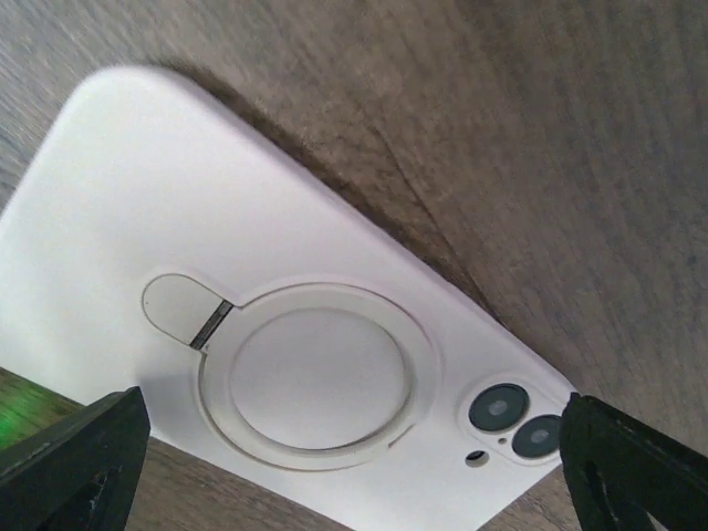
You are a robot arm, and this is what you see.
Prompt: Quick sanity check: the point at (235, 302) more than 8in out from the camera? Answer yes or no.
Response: no

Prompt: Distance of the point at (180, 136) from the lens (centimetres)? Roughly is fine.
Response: approx. 8cm

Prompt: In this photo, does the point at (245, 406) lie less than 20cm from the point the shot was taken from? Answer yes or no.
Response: yes

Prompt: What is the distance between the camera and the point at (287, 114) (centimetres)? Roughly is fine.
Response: approx. 9cm

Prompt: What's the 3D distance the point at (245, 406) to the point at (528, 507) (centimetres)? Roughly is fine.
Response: approx. 11cm

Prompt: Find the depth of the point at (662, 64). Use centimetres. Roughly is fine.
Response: approx. 9cm

